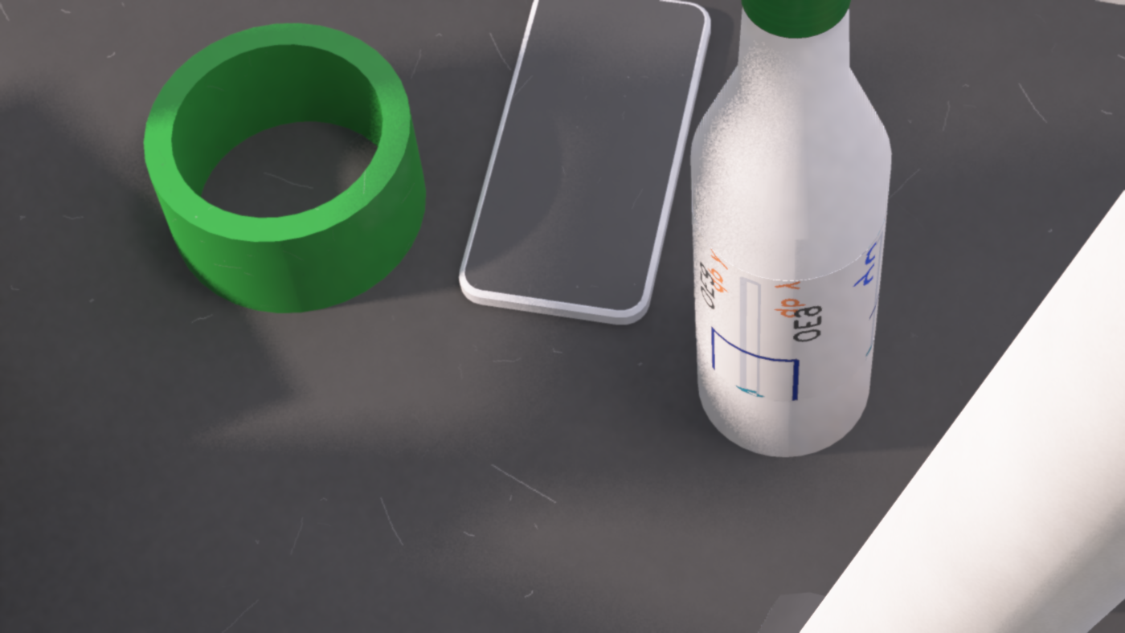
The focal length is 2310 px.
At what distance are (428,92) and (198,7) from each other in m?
0.104

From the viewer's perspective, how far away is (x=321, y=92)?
0.865m

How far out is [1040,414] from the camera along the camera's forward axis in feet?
1.292

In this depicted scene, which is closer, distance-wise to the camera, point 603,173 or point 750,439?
point 750,439

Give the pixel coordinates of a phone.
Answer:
(587,159)

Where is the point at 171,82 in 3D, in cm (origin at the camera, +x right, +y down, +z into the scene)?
(-14.2, -8.5, 83.6)

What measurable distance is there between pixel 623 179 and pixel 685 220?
1.07 inches

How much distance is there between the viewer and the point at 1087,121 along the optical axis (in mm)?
859

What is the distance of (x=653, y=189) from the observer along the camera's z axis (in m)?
0.846

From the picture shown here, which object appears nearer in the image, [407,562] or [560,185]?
[407,562]

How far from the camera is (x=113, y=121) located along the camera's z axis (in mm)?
889

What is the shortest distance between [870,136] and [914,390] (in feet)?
0.517

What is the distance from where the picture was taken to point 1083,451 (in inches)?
15.21

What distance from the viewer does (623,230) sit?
0.838 m

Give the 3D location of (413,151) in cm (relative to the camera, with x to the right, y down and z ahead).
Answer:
(-5.3, -5.9, 82.8)

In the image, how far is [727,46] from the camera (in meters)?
0.888

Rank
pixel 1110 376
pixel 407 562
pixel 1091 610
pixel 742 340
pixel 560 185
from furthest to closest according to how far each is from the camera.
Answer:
1. pixel 560 185
2. pixel 407 562
3. pixel 742 340
4. pixel 1091 610
5. pixel 1110 376

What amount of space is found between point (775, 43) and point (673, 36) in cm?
26.0
